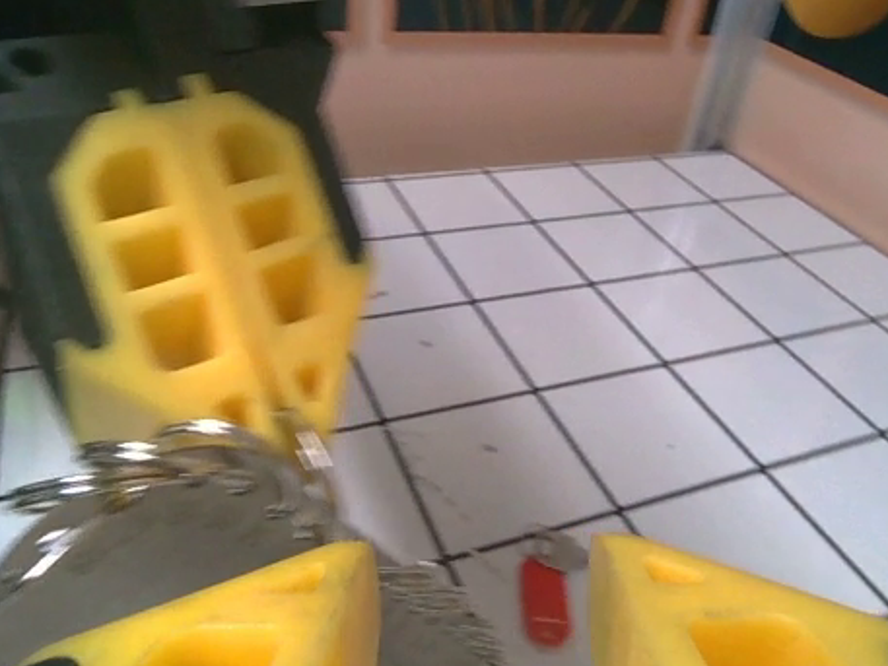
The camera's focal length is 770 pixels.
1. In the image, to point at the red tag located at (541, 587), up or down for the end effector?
In the picture, down.
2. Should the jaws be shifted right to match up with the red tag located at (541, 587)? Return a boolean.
True
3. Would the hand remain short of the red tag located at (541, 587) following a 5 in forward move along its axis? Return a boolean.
True
